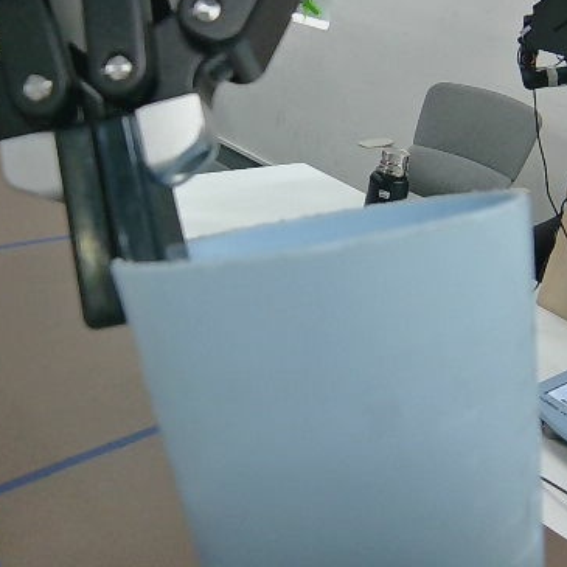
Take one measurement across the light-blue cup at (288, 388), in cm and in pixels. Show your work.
Physical size: about 7.8 cm
Edges: (151, 395), (535, 378)
Apparent size = sqrt((535 - 151)^2 + (395 - 378)^2) = 384 px
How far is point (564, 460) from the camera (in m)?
0.889
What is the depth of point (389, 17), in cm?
307.8
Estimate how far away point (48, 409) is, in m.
0.665
